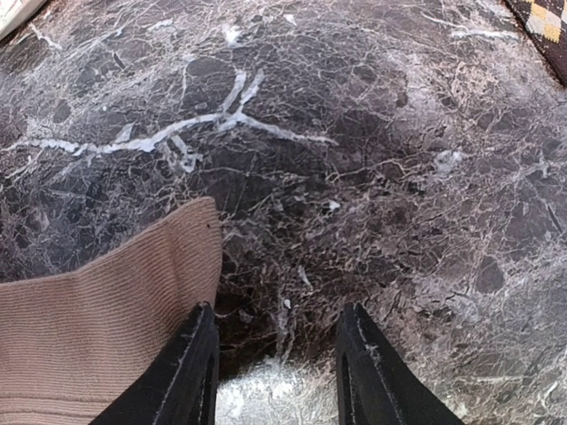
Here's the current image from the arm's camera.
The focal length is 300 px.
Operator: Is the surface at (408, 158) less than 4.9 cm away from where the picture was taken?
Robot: No.
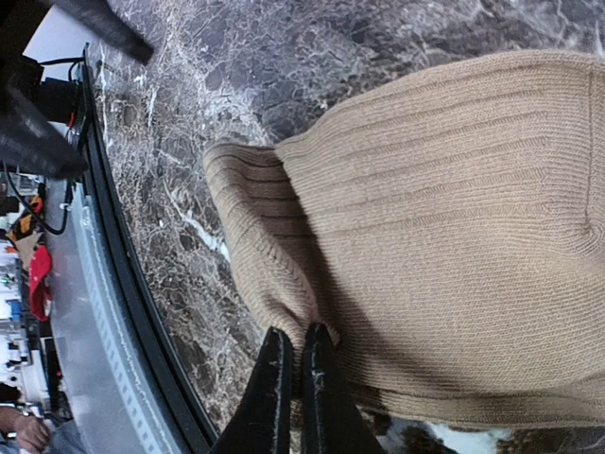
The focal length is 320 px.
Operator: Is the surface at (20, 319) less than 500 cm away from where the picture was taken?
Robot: Yes.
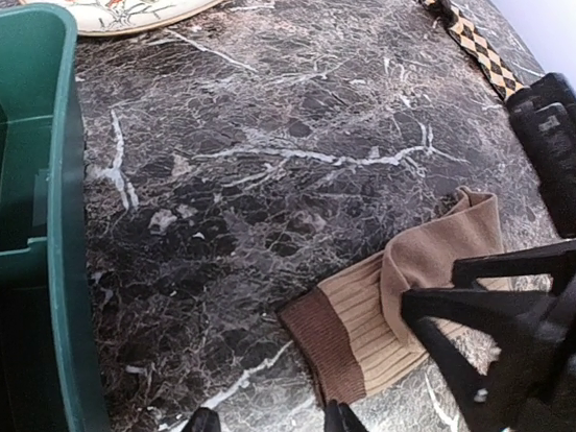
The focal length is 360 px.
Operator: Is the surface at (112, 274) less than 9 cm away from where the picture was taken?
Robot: No.
